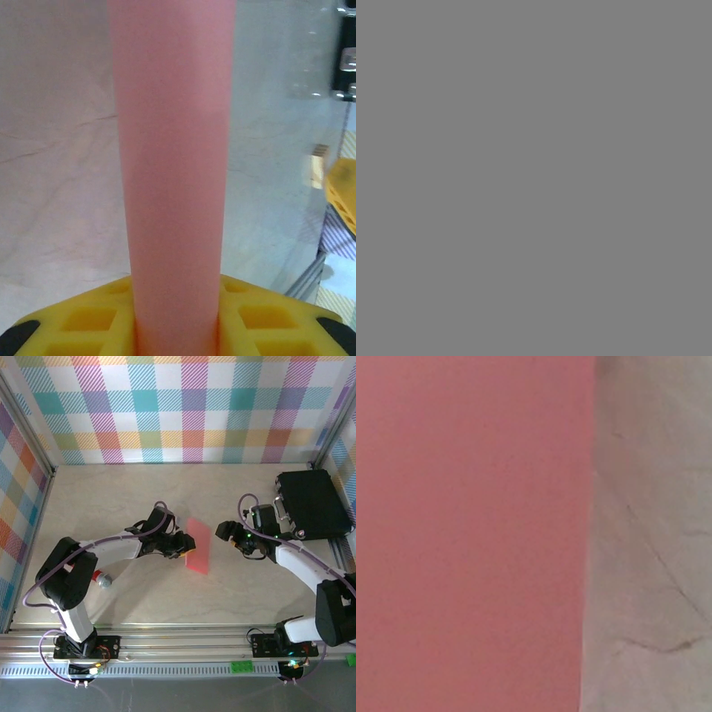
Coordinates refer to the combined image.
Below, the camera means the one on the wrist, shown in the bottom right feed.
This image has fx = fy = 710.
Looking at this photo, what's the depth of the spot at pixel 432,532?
Its depth is about 17.2 cm.
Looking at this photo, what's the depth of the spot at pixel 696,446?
Its depth is about 18.6 cm.
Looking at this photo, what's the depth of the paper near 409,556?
Its depth is about 17.3 cm.
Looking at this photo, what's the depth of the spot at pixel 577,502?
Its depth is about 17.1 cm.
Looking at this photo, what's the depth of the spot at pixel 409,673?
Its depth is about 17.6 cm.
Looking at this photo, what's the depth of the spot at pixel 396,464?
Its depth is about 17.1 cm.
